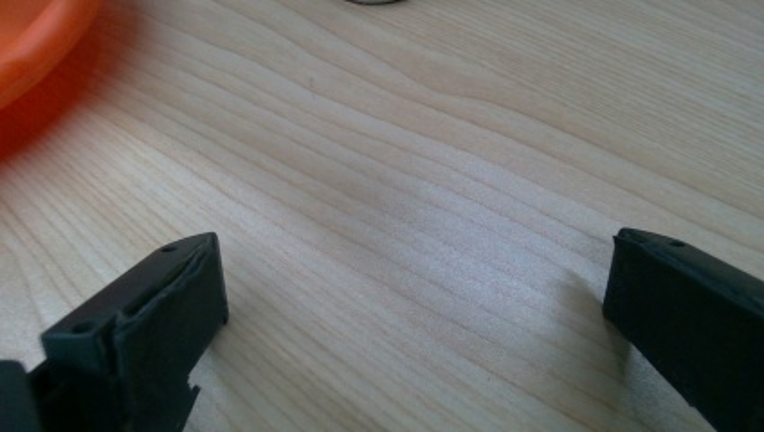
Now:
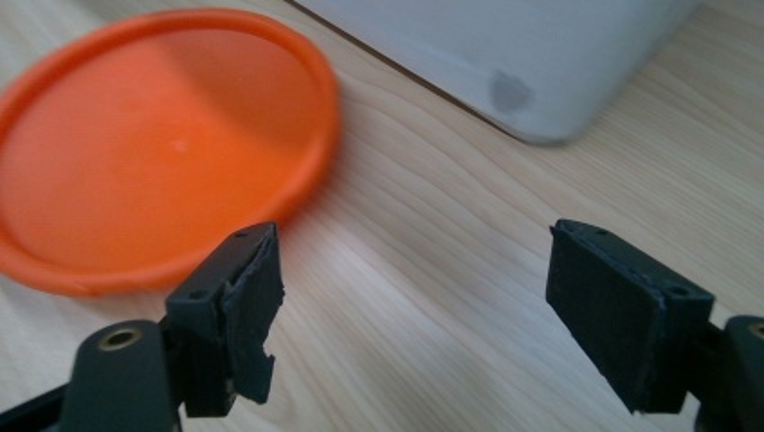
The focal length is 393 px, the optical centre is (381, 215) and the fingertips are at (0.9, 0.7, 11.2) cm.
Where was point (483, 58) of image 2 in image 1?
out of view
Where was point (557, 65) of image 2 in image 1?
out of view
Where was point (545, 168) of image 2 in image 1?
[383, 26]
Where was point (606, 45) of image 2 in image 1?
out of view
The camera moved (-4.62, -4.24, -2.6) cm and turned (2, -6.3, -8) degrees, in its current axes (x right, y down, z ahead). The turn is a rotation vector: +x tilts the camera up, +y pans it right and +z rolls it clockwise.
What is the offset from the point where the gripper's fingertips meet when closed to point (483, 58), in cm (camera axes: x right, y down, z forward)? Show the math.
Same point in image 1: out of view, so can't triangulate
Depth: about 15.8 cm
Right of the camera = (x - centre x) * depth / focal length = (483 - 381) * 15.8 / 393 = 4.1 cm
Down from the camera = (y - centre y) * depth / focal length = (58 - 215) * 15.8 / 393 = -6.3 cm
From the fingertips = (right, down, depth) - fingertips = (4.1, -6.3, 15.8) - (0.9, 0.7, 11.2) = (3.2, -7.0, 4.6) cm
Would the fingertips close on that exact spot? no
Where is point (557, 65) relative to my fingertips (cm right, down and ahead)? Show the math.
Same point in image 1: out of view, so can't triangulate
Depth: about 14.1 cm
Right of the camera = (x - centre x) * depth / focal length = (557 - 381) * 14.1 / 393 = 6.3 cm
Down from the camera = (y - centre y) * depth / focal length = (65 - 215) * 14.1 / 393 = -5.4 cm
From the fingertips = (right, down, depth) - fingertips = (6.3, -5.4, 14.1) - (0.9, 0.7, 11.2) = (5.4, -6.1, 2.9) cm
Would the fingertips close on that exact spot? no
